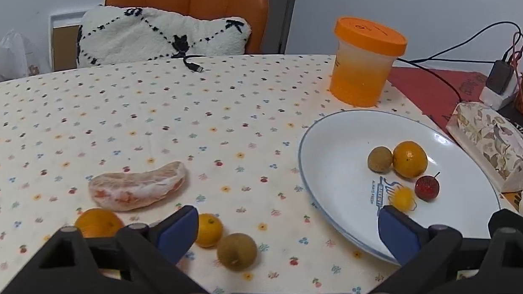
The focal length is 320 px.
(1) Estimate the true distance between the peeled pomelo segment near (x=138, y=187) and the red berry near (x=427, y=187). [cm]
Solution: 25.9 centimeters
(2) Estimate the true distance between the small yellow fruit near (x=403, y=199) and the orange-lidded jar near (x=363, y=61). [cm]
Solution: 20.4 centimeters
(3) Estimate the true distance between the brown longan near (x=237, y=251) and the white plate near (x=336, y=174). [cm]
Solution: 13.3 centimeters
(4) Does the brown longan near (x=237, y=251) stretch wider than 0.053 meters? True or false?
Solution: false
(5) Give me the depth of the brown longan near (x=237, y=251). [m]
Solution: 0.196 meters
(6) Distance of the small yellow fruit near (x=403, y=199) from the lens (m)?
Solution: 0.259 meters
